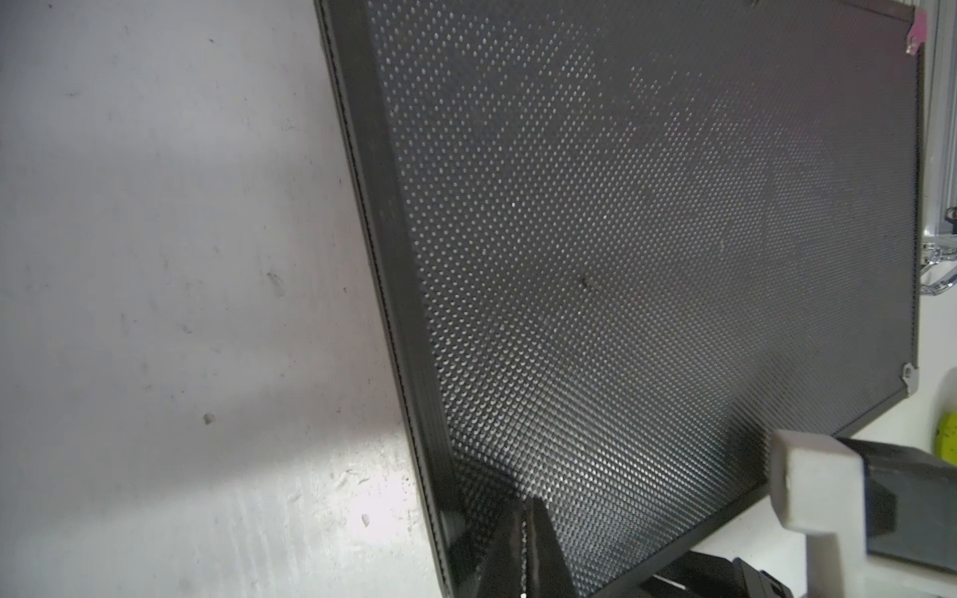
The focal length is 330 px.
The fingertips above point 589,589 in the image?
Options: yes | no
yes
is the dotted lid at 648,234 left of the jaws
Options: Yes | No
No
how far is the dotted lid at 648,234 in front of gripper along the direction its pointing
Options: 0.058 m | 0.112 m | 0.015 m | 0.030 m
0.058 m
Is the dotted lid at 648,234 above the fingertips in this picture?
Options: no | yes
yes
